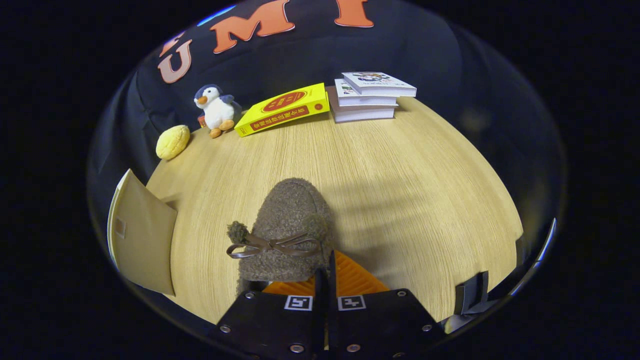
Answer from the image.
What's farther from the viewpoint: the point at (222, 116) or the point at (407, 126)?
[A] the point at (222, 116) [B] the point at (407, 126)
[A]
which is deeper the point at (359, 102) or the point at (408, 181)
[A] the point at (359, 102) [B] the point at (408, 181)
[A]
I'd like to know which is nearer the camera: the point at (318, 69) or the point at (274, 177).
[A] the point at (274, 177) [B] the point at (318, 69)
[A]
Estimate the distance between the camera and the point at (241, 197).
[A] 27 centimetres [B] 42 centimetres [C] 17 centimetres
[A]
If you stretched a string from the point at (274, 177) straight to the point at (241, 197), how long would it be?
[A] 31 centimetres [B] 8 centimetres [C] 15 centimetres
[B]
